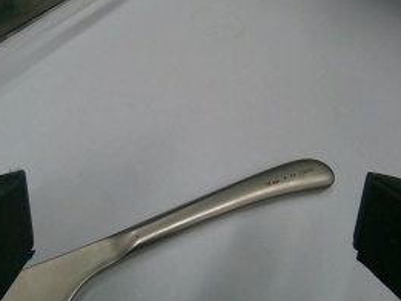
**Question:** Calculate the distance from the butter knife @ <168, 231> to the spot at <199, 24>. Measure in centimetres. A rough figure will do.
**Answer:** 17 centimeters

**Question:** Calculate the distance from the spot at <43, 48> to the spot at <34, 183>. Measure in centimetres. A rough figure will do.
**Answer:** 10 centimeters

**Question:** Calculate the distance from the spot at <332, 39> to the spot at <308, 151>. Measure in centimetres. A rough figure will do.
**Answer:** 12 centimeters

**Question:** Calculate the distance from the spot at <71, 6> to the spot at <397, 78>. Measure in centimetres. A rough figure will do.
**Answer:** 23 centimeters

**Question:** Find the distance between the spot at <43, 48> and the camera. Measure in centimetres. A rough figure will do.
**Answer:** 20 centimeters

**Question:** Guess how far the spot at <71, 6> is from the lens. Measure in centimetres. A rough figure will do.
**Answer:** 23 centimeters

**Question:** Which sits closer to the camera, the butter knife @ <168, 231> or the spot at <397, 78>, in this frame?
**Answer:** The butter knife @ <168, 231>

